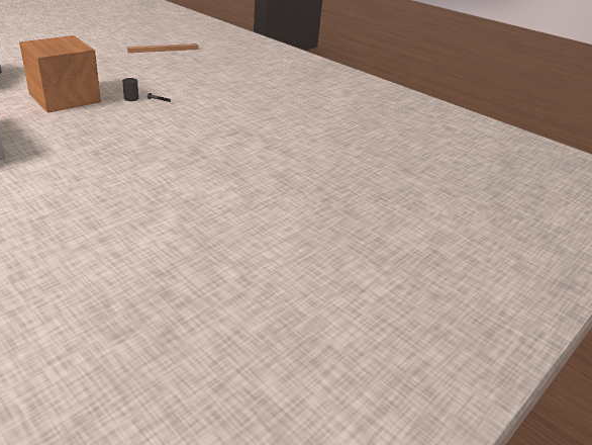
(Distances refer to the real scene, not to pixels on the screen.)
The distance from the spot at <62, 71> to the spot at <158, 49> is 23 centimetres.
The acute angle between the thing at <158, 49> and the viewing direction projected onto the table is 63 degrees.
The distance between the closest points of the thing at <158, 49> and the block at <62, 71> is 13 centimetres.
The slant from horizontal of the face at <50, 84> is 90 degrees.
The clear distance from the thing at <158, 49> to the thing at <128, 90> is 16 centimetres.
